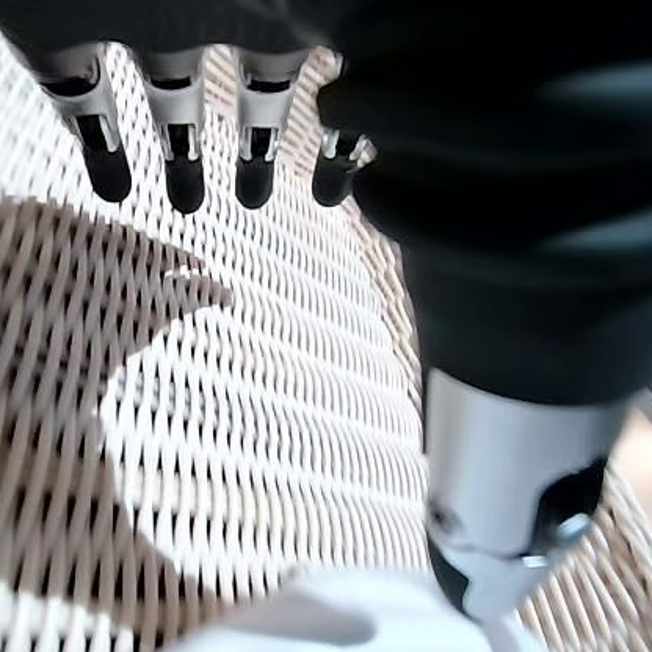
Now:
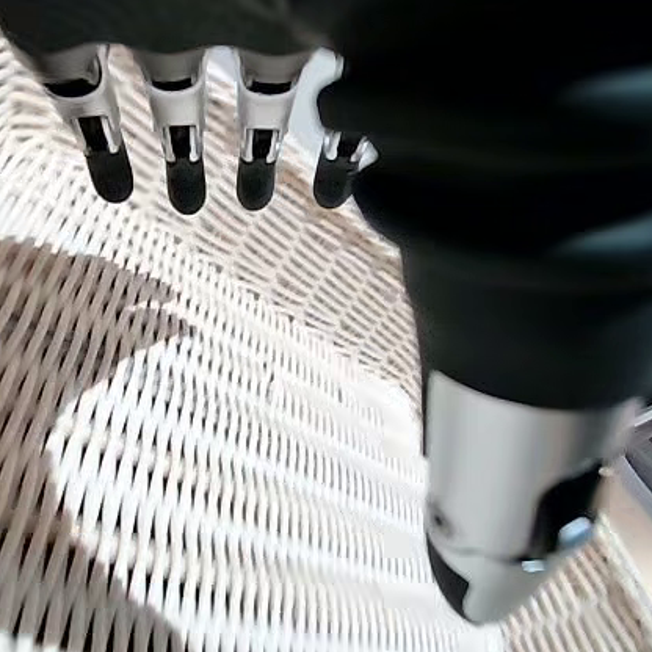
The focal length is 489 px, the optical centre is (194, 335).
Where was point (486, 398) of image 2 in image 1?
on the gripper
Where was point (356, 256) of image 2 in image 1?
hidden
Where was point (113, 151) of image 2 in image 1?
on the gripper
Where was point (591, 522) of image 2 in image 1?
on the gripper
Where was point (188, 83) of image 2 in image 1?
on the gripper
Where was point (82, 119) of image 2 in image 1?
on the gripper
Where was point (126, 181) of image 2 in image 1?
on the gripper
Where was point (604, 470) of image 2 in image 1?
on the gripper
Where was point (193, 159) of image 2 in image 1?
on the gripper
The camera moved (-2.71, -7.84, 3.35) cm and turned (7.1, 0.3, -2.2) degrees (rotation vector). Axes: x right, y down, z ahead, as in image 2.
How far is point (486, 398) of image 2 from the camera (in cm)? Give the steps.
Match in image 1: it moves with the camera, so can't triangulate
Depth: about 6.0 cm
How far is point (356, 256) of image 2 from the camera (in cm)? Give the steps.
Match in image 1: hidden, so can't triangulate
Depth: about 25.2 cm
